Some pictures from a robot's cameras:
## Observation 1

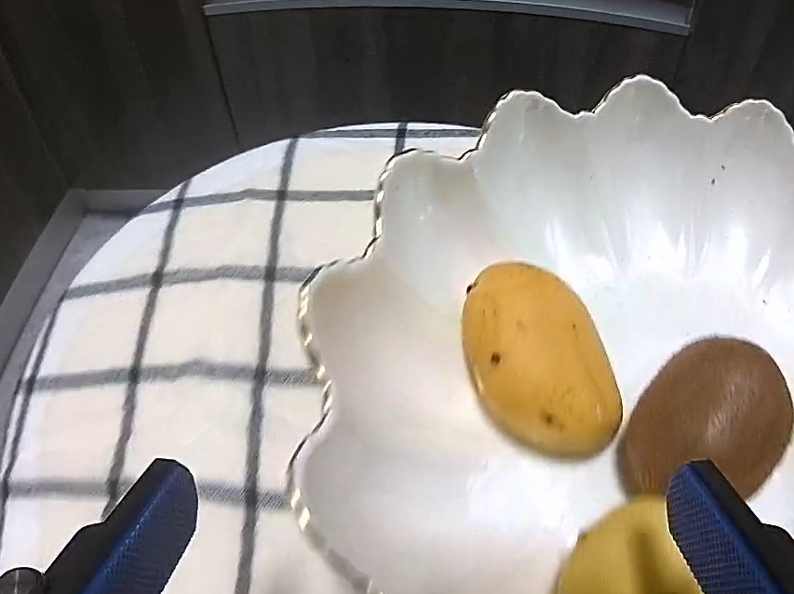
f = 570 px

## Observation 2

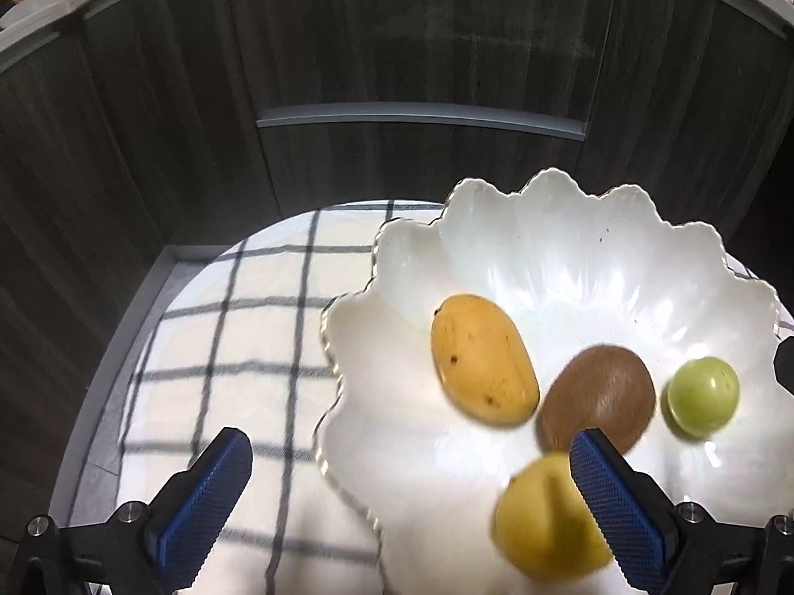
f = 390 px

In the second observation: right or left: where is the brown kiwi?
Right.

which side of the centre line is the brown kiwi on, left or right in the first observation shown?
Right.

